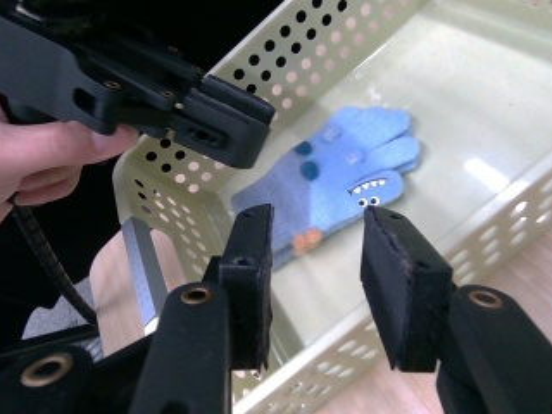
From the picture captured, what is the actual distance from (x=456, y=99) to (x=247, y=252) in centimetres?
22.8

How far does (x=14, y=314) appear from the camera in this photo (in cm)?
125.2

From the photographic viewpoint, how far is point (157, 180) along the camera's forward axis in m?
0.298

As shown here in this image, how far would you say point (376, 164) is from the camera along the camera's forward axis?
9.34 inches

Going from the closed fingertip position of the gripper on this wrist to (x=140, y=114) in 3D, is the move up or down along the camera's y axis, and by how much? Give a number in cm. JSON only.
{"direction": "up", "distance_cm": 4.6}

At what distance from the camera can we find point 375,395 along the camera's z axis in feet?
0.637

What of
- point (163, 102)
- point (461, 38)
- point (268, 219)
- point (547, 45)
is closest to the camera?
point (268, 219)

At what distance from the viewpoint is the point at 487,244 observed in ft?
0.512

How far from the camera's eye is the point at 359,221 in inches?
9.66

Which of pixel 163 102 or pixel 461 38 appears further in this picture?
pixel 461 38

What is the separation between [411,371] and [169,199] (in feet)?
0.837

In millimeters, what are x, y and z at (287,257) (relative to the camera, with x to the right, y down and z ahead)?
(8, 34, 251)

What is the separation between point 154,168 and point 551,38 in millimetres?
283

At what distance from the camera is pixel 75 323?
1.164 meters

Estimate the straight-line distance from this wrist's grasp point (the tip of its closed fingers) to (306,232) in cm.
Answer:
12.0

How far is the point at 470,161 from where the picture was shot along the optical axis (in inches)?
8.77

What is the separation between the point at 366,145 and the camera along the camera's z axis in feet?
0.810

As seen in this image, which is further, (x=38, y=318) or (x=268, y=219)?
(x=38, y=318)

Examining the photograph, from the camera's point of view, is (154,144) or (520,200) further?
(154,144)

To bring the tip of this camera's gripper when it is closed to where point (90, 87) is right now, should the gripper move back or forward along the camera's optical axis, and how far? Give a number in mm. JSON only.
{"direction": "forward", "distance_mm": 28}

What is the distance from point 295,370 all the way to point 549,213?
5.36 inches

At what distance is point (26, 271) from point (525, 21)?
54.96 inches

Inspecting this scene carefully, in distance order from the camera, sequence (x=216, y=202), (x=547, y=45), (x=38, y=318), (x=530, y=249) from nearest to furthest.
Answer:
1. (x=530, y=249)
2. (x=547, y=45)
3. (x=216, y=202)
4. (x=38, y=318)

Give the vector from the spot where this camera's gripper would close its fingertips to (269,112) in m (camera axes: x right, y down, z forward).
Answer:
(-0.013, -0.058, 0.083)

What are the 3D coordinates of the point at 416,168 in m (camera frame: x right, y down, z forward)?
(0.091, -0.025, 0.240)

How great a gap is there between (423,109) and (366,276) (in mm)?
199

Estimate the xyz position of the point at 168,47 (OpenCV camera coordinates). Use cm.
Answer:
(-6.0, -8.8, 20.7)
